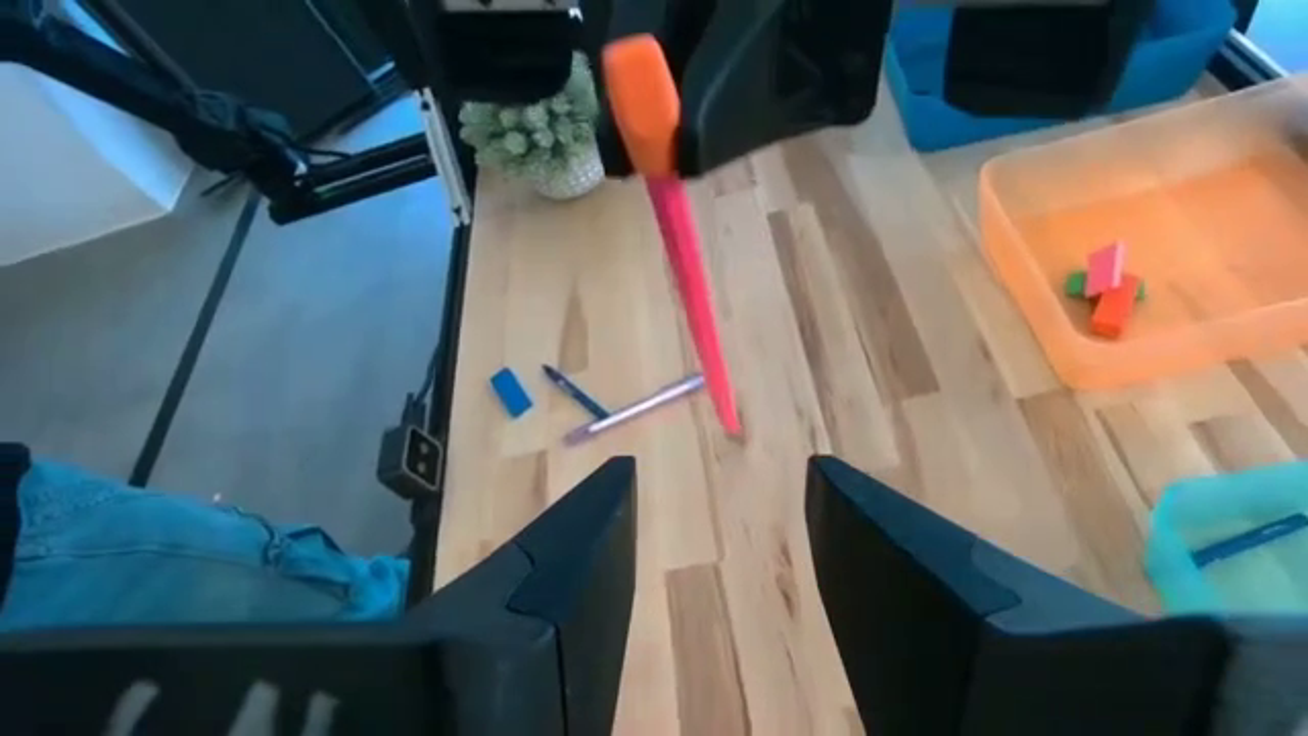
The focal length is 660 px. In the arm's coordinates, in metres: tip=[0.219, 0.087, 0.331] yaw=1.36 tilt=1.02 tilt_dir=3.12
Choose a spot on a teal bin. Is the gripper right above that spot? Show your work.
Teal bin: pixel (1229, 528)
Where the gripper would land: below the picture
Offset right in the picture ≈ 0.229 m
Offset up in the picture ≈ 0.104 m
Picture right, in the arm's axes = (cos(yaw), sin(yaw)) = (cos(1.36), sin(1.36)) = (0.209, 0.978)
Picture up, in the arm's axes = (-sin(yaw), cos(yaw)) = (-0.978, 0.209)
Move = offset right · picture right + offset up · picture up = 0.229 · (0.209, 0.978) + 0.104 · (-0.978, 0.209) = (-0.054, 0.246) m
New position = tip + move = (0.219, 0.087) + (-0.054, 0.246) = (0.165, 0.333) m
Length of the move = √((-0.054)² + 0.246²) = 0.252 m
Lined up (within 0.02 m)? 0.252 ≥ 0.02, so no
